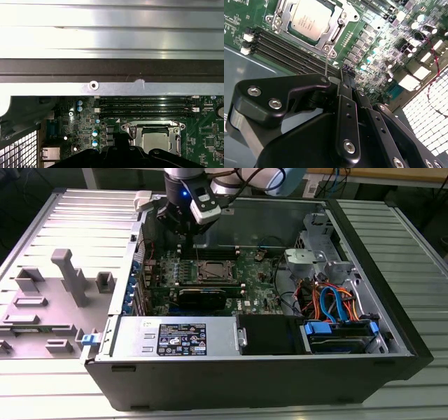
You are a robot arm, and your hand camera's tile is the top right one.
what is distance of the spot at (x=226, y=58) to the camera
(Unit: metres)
0.185 m from the camera.
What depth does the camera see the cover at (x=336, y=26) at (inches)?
Around 7.0 in.
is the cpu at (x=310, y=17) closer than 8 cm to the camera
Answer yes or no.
no
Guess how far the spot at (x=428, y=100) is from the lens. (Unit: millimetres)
The camera is 171 mm from the spot at (x=428, y=100).
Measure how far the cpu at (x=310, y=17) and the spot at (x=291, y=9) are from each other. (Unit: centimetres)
roughly 2.4 cm
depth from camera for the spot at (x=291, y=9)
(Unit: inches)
I'd estimate 6.7 in.
